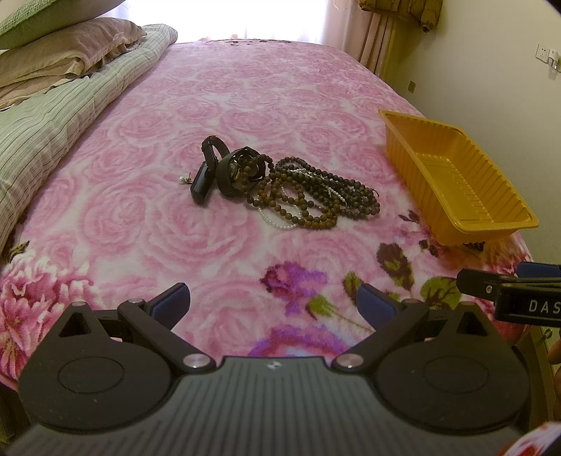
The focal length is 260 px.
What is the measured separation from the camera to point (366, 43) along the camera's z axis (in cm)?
156.5

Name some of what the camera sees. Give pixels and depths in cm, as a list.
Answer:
- pink rose-patterned blanket (157, 228): 26.3 cm

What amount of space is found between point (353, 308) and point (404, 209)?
0.17 m

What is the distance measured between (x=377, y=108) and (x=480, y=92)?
1.16 meters

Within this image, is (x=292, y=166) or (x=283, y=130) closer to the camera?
(x=292, y=166)

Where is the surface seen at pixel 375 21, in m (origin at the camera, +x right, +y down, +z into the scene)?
(0.757, -1.492, 1.417)

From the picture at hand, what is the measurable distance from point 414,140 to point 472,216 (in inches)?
6.56

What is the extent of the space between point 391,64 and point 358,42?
35.8 centimetres

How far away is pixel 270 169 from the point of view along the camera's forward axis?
327mm

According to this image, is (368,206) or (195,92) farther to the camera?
(195,92)

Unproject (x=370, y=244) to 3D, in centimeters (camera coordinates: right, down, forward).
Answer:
(10.6, 2.5, 27.5)

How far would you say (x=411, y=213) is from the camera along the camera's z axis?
31.7 centimetres

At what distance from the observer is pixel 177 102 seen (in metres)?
0.50

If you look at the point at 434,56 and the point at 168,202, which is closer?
the point at 168,202

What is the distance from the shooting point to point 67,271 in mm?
206

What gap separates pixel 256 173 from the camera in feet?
1.03

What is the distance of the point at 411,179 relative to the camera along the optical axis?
326 mm

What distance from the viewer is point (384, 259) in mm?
263
